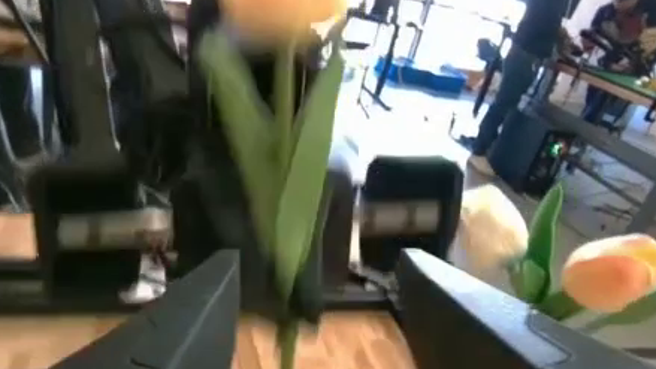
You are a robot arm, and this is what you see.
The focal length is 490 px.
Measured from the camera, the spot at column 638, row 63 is 332.3 centimetres away.
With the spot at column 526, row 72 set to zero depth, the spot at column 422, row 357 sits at -337.1 centimetres.
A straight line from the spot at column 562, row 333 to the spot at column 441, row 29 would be 506.7 centimetres long.
